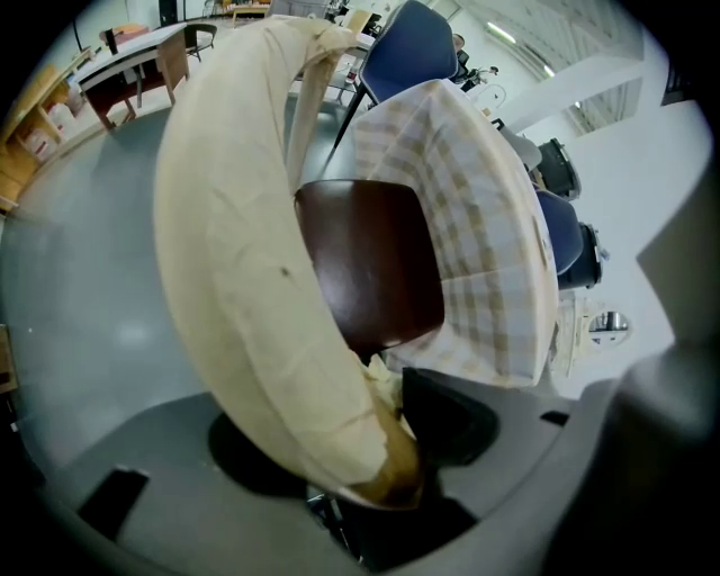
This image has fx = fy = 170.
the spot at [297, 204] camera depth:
28.2 cm
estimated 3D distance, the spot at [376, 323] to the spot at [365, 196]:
25.9 cm
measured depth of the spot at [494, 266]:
22.8 cm
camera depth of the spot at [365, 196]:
32.8 cm
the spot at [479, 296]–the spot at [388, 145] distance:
38.8 cm
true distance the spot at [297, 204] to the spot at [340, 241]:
10.5 cm
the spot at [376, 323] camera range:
31.4 cm
